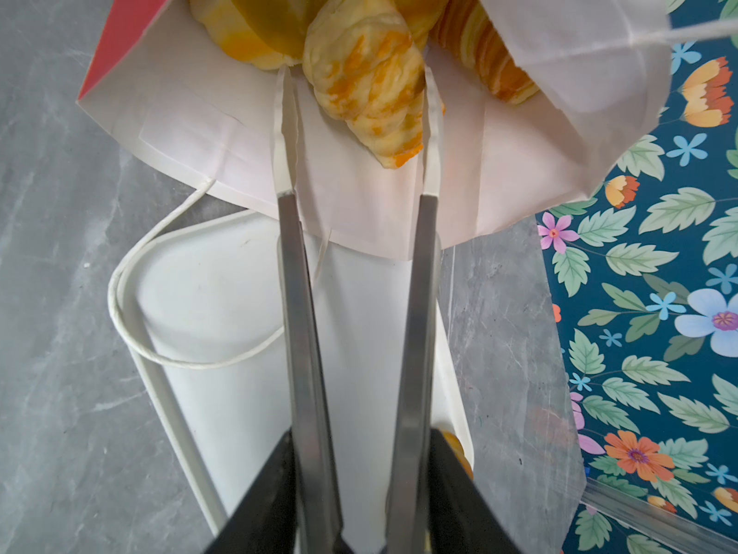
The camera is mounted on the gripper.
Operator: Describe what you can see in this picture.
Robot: Your gripper's two jaws are around a bread-like item at the opening of a paper bag holding more such items, above a white tray on a grey marbled surface beside a floral-patterned covering.
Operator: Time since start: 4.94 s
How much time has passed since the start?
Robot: 4.94 s have passed since the start.
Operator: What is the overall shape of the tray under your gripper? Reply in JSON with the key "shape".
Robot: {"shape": "rectangular with rounded corners"}
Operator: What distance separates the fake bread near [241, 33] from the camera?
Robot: 14.5 cm
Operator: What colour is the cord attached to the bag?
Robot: The cord is white.
